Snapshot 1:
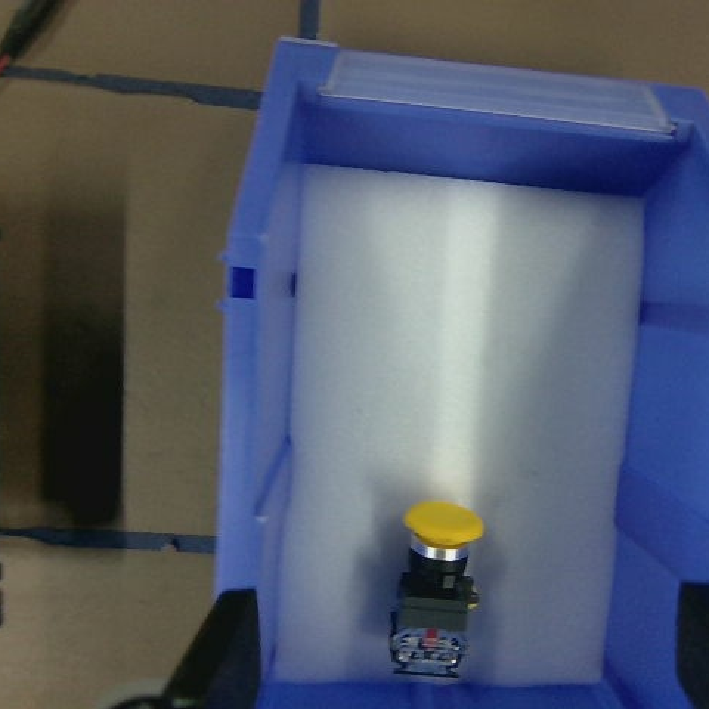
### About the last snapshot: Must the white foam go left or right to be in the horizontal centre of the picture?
left

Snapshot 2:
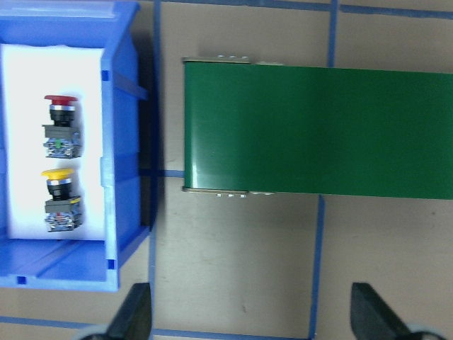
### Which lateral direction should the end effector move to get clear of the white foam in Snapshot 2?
right

